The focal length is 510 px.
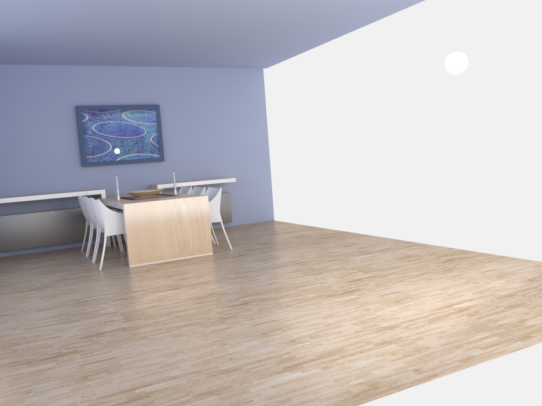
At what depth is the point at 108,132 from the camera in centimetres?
781

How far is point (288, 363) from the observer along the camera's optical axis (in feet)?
9.00

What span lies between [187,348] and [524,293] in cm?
242

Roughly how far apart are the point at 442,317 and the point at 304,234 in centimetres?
406

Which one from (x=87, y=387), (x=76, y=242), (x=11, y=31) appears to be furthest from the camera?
(x=76, y=242)

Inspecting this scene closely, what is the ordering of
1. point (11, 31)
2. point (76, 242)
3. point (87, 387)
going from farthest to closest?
1. point (76, 242)
2. point (11, 31)
3. point (87, 387)

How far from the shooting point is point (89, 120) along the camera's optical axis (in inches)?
302

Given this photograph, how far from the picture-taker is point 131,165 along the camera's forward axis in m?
8.05

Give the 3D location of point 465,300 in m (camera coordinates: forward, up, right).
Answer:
(3.63, -0.69, 1.37)

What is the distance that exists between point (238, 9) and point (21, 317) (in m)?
3.64

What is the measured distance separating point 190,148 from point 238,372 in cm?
617

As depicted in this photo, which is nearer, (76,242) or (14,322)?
(14,322)

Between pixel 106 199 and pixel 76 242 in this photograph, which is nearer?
pixel 106 199

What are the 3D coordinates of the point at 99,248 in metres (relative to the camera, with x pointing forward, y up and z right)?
(7.40, -0.66, -2.47)

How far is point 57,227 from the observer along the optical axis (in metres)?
7.52

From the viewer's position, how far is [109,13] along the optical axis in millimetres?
5240

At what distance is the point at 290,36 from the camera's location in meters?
6.78

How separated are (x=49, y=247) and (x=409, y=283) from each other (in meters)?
5.53

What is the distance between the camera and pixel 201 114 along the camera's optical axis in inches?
336

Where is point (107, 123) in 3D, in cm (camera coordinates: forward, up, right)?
(780, 121, -248)

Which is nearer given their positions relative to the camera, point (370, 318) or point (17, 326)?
point (370, 318)

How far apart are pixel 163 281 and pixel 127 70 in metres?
4.30

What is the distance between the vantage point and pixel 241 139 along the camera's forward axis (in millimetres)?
8887
